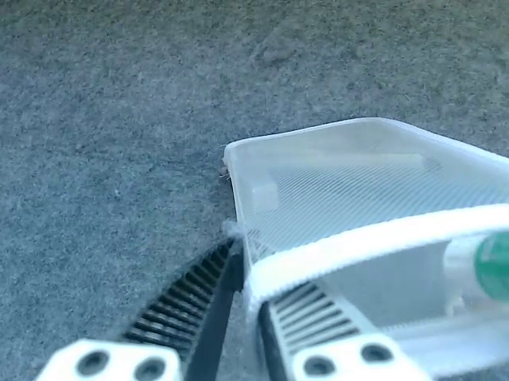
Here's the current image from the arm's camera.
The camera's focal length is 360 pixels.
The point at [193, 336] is 18.8 cm above the floor.
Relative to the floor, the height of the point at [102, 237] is 0.0 cm.
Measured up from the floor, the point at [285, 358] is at 19.3 cm.
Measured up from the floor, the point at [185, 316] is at 18.2 cm.
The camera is 27.6 cm above the floor.
